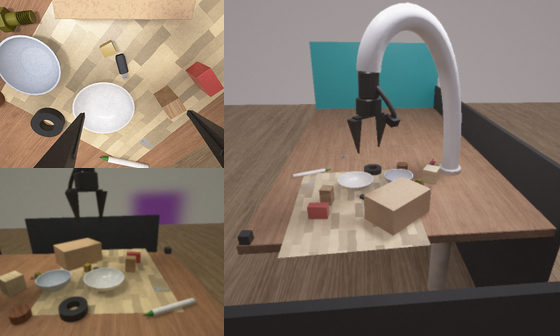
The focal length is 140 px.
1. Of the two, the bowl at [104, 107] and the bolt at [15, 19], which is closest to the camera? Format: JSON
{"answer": "bolt"}
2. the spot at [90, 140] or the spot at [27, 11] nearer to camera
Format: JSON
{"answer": "spot at [27, 11]"}
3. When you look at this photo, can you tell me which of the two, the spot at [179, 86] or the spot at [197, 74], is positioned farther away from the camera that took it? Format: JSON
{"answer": "spot at [179, 86]"}
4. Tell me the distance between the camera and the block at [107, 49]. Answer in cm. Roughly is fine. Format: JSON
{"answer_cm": 24}
